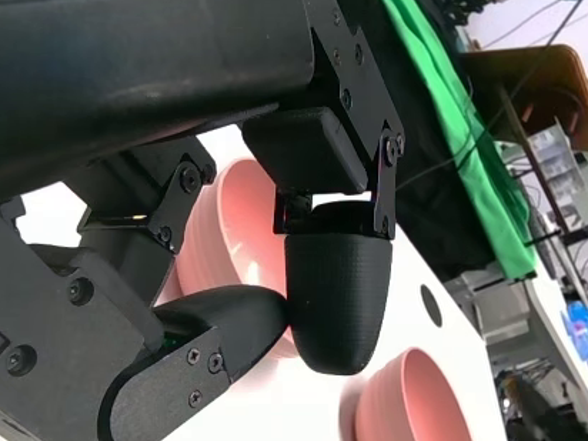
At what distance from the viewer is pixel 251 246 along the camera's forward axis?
37.2cm

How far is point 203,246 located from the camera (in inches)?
11.31

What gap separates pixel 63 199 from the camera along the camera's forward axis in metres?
0.28

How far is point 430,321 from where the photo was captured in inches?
26.52

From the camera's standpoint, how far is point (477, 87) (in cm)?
120.4

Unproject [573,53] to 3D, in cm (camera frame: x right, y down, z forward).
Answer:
(52.0, -31.2, 102.9)

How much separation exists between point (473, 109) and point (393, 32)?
0.31 m

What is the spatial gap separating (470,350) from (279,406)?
0.51m

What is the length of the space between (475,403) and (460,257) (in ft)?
1.45

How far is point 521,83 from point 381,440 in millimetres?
938

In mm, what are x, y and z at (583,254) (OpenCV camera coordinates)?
(1614, 192, 3064)

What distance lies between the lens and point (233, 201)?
1.149ft

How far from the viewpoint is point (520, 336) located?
139.9 centimetres

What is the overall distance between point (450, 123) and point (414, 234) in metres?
0.22

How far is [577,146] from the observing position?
114.5cm

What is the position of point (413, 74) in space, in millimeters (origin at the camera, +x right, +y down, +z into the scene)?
(187, -227, 880)

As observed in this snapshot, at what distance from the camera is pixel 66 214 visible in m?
0.27

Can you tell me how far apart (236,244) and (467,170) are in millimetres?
721
